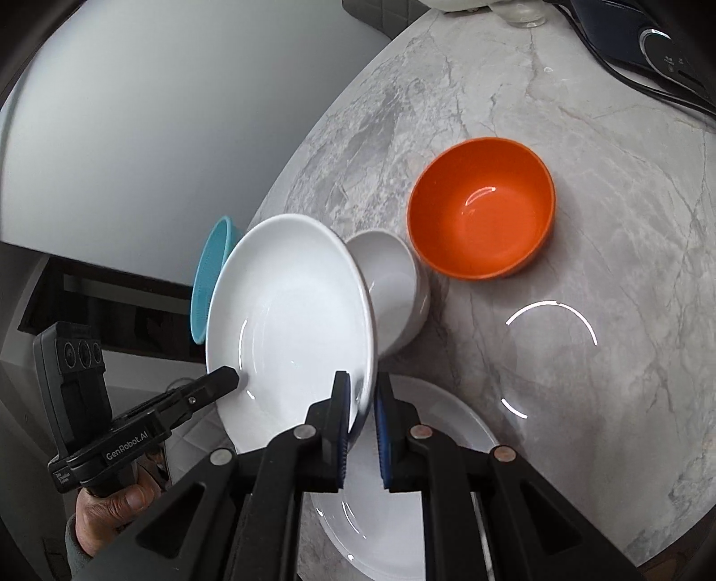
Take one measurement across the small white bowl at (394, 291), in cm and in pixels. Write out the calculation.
Actual size ≈ 10.4 cm
Edge pixels: (379, 229), (411, 340)
Size in the image = √((411 − 379)² + (340 − 229)²) = 116 px
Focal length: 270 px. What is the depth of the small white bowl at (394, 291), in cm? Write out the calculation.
Depth = focal length × actual size / size in the image = 270 × 10.4 / 116 = 24.2 cm
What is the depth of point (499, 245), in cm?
19.1
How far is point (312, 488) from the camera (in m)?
0.066
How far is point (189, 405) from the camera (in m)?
0.162
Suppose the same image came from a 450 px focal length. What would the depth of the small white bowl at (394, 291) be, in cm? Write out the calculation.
Depth = focal length × actual size / size in the image = 450 × 10.4 / 116 = 40.3 cm
